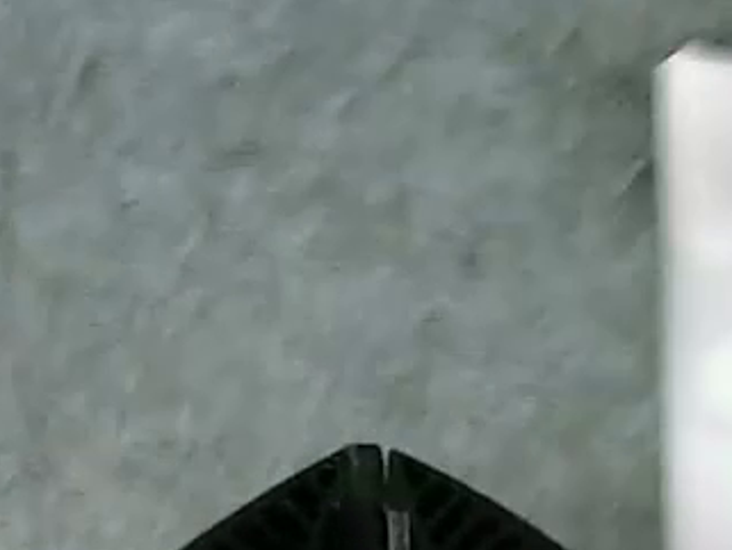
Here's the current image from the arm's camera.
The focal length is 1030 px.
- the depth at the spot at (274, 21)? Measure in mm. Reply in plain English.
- Seen from the camera, the spot at (274, 21) lies at a depth of 192 mm.
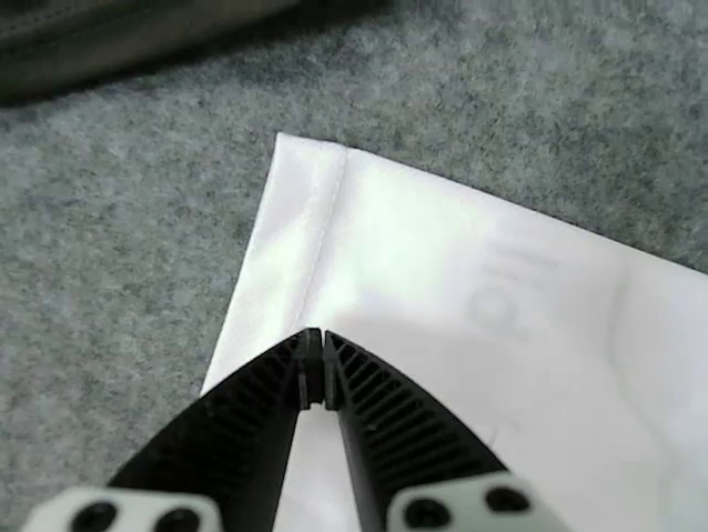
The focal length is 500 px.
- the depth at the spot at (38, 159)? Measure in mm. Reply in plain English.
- Seen from the camera, the spot at (38, 159) lies at a depth of 137 mm.
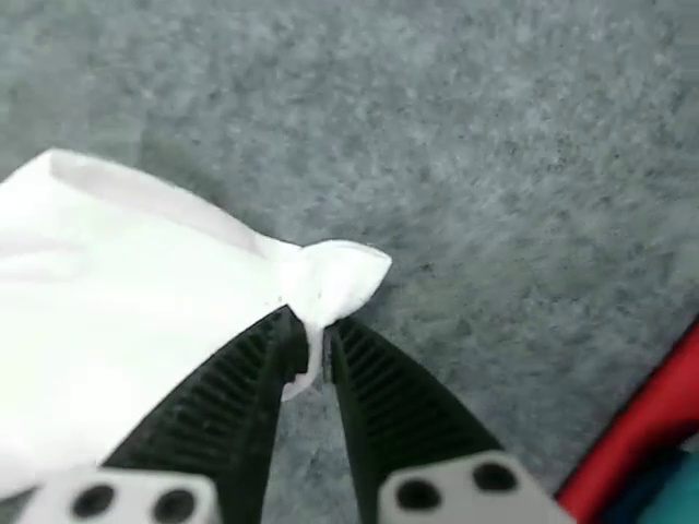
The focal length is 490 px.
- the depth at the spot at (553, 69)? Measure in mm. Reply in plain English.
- Seen from the camera, the spot at (553, 69) lies at a depth of 130 mm.
